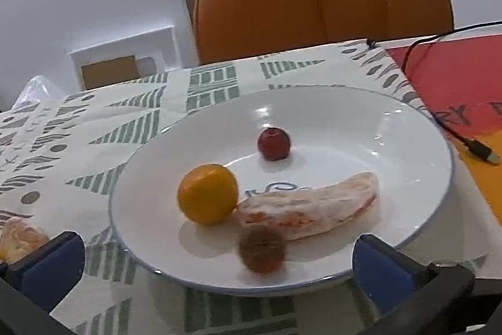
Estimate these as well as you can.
In this image, the depth of the peeled segment is roughly 229 mm.
Along the camera's viewing axis, the white plate is 269 mm out.
Of the red fruit at <274, 143> and the brown fruit at <262, 247>, the camera is closer to the brown fruit.
The span of the brown fruit at <262, 247> from edge to edge is 26 mm.
